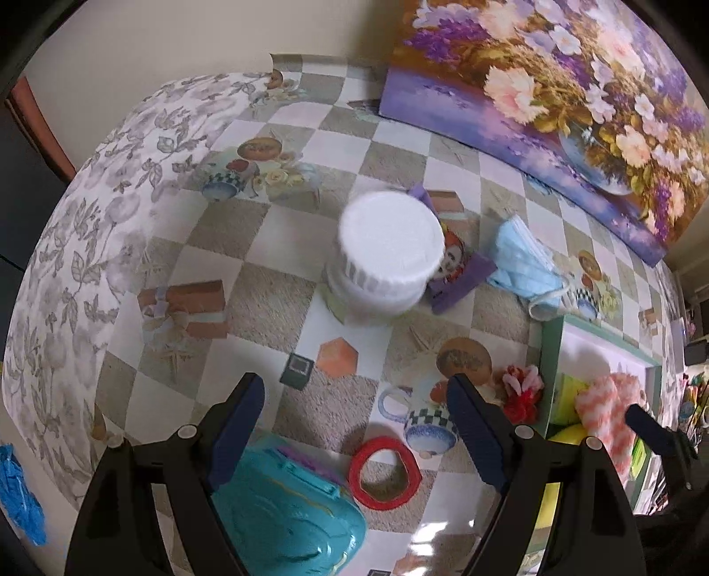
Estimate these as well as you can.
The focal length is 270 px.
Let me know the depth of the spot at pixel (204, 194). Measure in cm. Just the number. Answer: 23.1
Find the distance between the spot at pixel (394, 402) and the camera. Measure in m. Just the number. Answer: 0.191
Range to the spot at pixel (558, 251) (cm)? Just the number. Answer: 24.9
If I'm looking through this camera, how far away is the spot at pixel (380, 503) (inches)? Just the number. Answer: 6.1
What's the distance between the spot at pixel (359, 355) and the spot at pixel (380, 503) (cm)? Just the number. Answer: 11.4
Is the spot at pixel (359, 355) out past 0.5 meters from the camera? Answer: no
